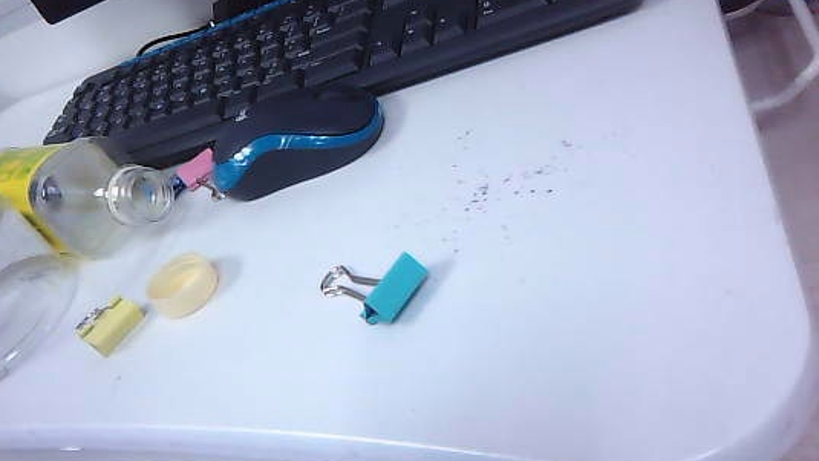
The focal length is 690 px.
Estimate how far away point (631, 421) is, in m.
0.18
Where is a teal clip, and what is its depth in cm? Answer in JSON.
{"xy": [389, 290], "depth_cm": 24.7}
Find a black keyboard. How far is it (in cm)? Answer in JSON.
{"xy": [377, 6], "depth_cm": 42.7}
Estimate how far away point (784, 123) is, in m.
0.32
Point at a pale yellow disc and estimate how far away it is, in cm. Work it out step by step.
Pixel: (184, 284)
Endpoints: (157, 312), (210, 258)
Size in pixels = sqrt((210 - 157)^2 + (312 - 258)^2) = 76 px
Actual size ≈ 3.4 cm
Distance = focal length * actual size / size in pixels = 690 * 3.4 / 76 = 30.9 cm
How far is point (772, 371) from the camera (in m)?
0.17
